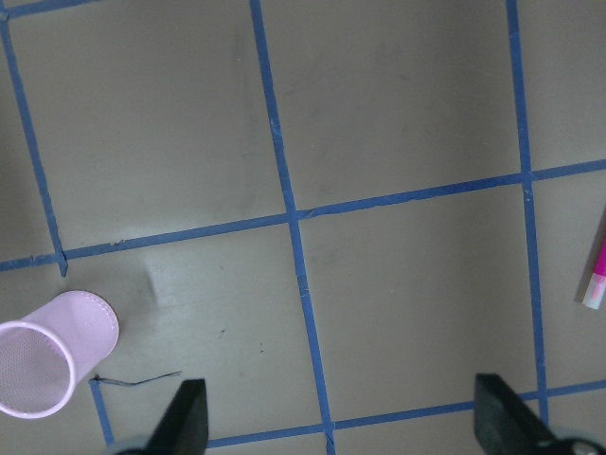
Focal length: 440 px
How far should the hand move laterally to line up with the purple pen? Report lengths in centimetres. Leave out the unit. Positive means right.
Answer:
+29
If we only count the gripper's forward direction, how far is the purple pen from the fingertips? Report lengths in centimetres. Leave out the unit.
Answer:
30
